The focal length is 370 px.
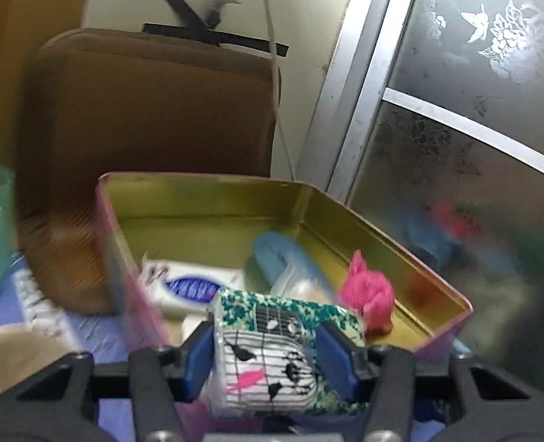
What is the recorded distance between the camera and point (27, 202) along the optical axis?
34.5cm

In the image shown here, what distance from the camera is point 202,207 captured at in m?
0.465

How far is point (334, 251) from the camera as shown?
49.4cm

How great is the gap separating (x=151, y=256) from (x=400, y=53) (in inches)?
19.43

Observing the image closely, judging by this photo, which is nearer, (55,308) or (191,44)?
(55,308)

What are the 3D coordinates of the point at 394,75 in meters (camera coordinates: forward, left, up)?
(0.561, -0.203, 0.243)

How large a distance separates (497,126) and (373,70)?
0.230 metres

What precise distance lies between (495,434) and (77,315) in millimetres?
303

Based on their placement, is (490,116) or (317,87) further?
(317,87)

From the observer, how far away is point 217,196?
1.540 feet

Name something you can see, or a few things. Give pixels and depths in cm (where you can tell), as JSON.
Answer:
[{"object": "frosted glass door", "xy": [515, 125]}, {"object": "green-and-white patterned tissue pack", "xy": [280, 351]}, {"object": "pink tin box", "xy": [124, 261], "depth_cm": 24.3}]

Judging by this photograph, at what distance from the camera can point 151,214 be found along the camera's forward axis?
42.8 centimetres

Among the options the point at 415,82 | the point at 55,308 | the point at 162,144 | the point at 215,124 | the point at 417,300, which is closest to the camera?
the point at 55,308

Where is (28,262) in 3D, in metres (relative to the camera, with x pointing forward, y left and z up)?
(0.314, 0.246, -0.038)

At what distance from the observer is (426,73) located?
1.701 feet

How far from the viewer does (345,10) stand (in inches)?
21.79

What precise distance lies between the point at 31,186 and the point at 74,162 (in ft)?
0.185

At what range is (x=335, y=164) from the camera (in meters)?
0.658
